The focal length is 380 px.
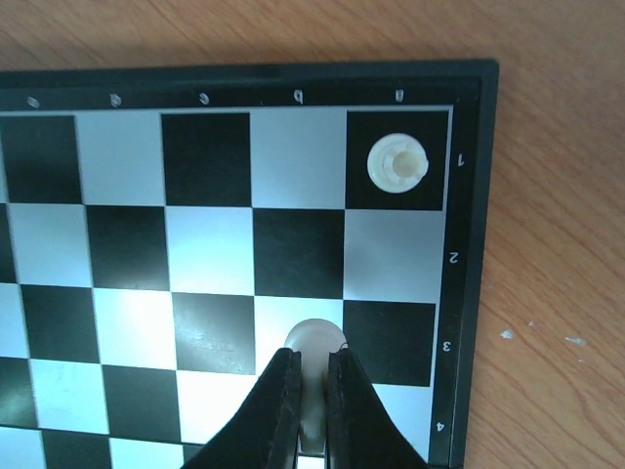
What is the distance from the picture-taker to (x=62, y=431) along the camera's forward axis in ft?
0.518

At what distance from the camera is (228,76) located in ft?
0.407

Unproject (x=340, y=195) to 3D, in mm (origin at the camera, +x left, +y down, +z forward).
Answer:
(-9, -12, 127)

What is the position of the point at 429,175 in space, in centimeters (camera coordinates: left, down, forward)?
(-3.7, -1.9, 12.2)

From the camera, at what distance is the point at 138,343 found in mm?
146

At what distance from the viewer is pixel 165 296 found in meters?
0.141

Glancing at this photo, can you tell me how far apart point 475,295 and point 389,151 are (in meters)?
0.057

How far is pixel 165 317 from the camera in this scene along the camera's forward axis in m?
0.142

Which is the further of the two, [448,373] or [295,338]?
[448,373]

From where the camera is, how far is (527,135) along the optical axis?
0.431 ft

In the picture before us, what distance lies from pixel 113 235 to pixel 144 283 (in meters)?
0.021

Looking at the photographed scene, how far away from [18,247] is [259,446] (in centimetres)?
14.2

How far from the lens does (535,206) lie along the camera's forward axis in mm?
135

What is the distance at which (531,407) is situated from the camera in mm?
149

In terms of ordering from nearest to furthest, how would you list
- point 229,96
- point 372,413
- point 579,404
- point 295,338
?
1. point 372,413
2. point 295,338
3. point 229,96
4. point 579,404

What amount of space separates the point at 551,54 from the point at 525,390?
4.84 inches

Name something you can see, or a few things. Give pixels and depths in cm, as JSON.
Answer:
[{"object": "cream rook", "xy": [397, 161], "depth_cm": 11.5}]

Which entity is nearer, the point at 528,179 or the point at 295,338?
the point at 295,338
